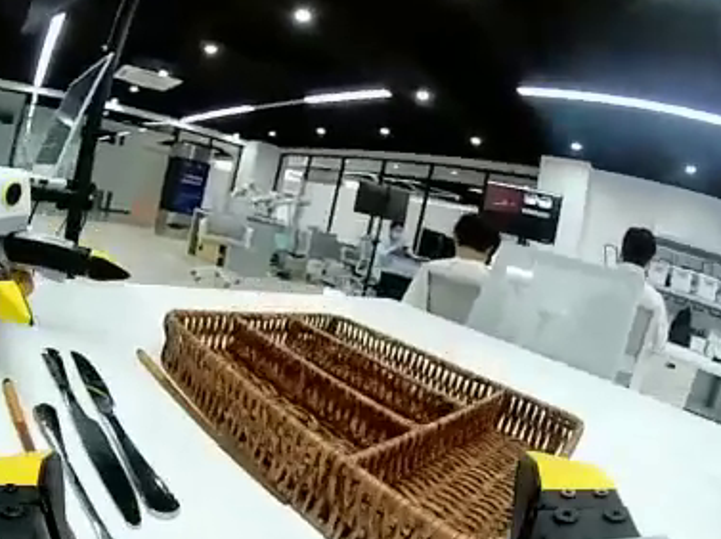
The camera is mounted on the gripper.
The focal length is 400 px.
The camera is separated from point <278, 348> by 365 millimetres.
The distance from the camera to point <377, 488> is 179 millimetres.
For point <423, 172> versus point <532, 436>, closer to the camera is point <532, 436>.
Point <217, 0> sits 2875 millimetres from the camera.
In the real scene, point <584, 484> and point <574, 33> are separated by 3365 millimetres, point to point.
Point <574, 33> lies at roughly 2370 millimetres from the camera.
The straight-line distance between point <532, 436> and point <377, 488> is 254 millimetres.
